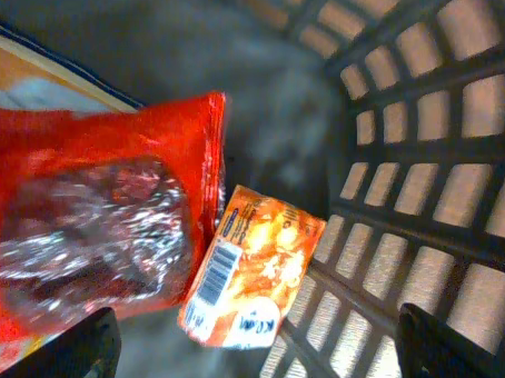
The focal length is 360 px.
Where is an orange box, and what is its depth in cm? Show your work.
Location: (260, 251)
Opposite edges: (219, 345), (283, 202)
Size in the image = √((283 − 219)² + (345 − 202)²) = 157 px
Actual size ≈ 7.4 cm
Distance = focal length × actual size ÷ size in the image = 360 × 7.4 ÷ 157 = 17.0 cm
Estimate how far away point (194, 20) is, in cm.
18.5
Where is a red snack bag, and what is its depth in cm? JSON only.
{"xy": [62, 204], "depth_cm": 14.1}
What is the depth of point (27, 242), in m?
0.14
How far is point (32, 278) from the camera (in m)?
0.14
